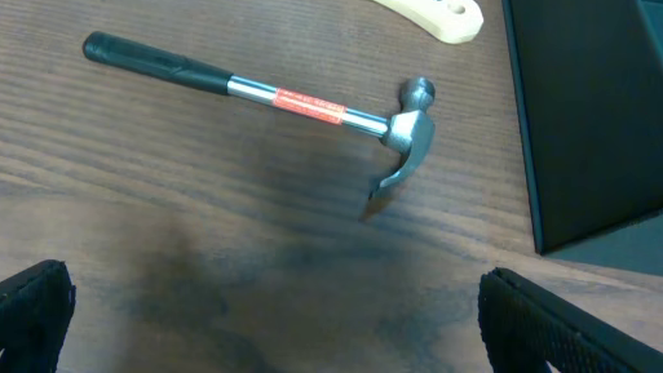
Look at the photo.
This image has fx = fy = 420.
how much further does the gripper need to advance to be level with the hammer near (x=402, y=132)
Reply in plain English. Along where the gripper points, the separation between its tips and the hammer near (x=402, y=132) is 107 mm.
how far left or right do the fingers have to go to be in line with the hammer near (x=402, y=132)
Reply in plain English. The off-center distance of the hammer near (x=402, y=132) from the gripper centerline is 58 mm to the right.
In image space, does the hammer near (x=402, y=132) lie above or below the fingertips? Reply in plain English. The hammer near (x=402, y=132) appears above the fingertips in the picture.
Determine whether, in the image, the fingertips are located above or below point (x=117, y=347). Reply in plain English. The fingertips appear above point (x=117, y=347) in the image.
